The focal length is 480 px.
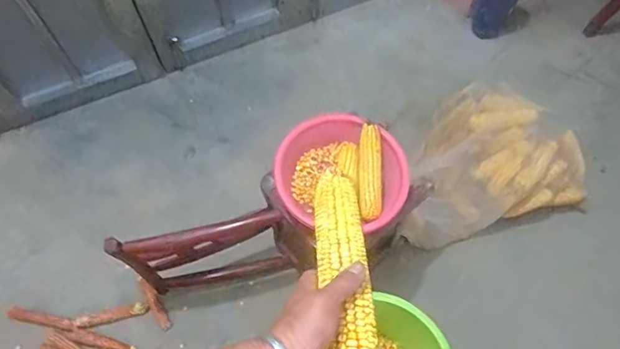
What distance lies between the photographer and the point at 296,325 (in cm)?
38.9

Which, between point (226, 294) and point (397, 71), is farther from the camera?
point (397, 71)

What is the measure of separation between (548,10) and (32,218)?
1931 mm

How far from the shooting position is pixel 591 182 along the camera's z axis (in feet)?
5.042

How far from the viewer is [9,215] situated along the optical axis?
1.415 m

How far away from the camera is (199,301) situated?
1338 millimetres

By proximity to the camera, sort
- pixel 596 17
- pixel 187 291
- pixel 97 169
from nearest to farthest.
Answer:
1. pixel 187 291
2. pixel 97 169
3. pixel 596 17

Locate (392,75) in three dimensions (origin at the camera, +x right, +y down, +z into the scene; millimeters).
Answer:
(300, -362, 1744)

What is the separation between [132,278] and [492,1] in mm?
1445

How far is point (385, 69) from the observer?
175.9 cm

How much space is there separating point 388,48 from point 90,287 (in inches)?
50.65

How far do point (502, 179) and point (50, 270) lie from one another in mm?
1296

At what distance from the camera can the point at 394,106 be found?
1674 millimetres

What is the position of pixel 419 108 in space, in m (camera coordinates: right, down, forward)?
(0.383, -0.231, 1.671)

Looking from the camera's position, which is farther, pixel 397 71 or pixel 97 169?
pixel 397 71

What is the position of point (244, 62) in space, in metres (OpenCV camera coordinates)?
(-0.230, -0.395, 1.694)

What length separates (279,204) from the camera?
3.563 ft

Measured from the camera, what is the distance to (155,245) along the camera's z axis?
1086 millimetres

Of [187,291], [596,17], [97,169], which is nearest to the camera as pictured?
[187,291]

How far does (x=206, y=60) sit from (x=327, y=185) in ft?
4.379

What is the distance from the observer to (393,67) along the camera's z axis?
5.758ft

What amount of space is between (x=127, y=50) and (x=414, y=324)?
1.255m

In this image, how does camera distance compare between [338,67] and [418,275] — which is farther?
[338,67]
